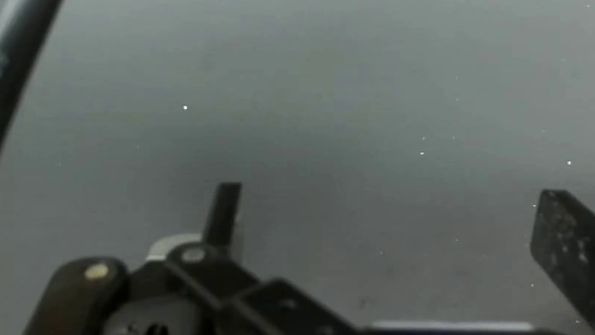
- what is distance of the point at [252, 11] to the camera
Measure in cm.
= 42.2
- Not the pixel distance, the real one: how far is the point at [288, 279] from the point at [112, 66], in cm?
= 23.9
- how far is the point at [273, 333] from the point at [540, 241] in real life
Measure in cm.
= 10.9
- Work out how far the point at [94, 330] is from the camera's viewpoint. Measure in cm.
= 9.2
